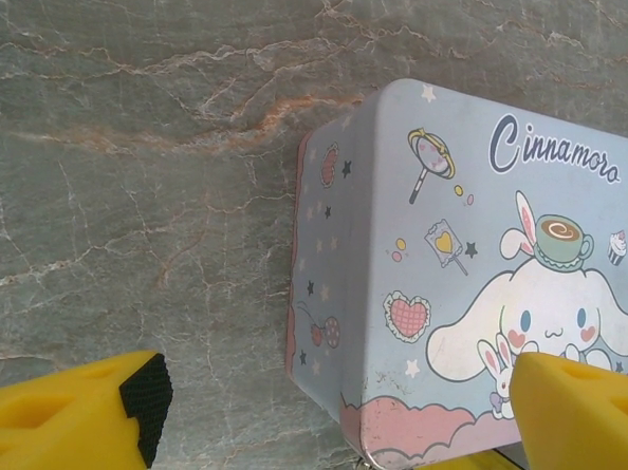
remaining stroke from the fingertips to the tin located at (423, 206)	5.7 centimetres
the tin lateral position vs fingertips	right: 2.8 centimetres
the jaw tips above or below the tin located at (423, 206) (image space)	below
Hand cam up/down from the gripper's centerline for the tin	up
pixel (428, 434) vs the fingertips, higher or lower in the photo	lower
